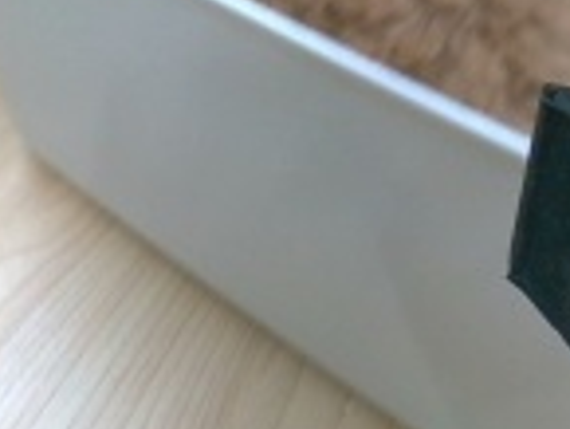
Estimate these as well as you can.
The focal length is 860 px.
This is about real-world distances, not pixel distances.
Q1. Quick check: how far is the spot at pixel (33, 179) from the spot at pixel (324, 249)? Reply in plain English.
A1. Straight-line distance, the spot at pixel (33, 179) to the spot at pixel (324, 249): 146 mm.

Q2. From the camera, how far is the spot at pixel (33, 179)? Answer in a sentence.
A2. The z-distance from the camera to the spot at pixel (33, 179) is 300 mm.

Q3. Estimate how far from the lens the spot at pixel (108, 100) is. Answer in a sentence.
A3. The spot at pixel (108, 100) sits 210 mm from the camera.

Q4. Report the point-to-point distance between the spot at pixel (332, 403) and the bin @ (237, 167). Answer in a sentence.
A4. The distance of the spot at pixel (332, 403) from the bin @ (237, 167) is about 99 mm.

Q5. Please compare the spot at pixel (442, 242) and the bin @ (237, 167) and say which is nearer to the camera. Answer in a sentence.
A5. Of the spot at pixel (442, 242) and the bin @ (237, 167), the one in front from the camera's view is the spot at pixel (442, 242).

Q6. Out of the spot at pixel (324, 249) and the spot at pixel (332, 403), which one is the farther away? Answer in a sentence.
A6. Out of the spot at pixel (324, 249) and the spot at pixel (332, 403), the one further from the camera is the spot at pixel (332, 403).

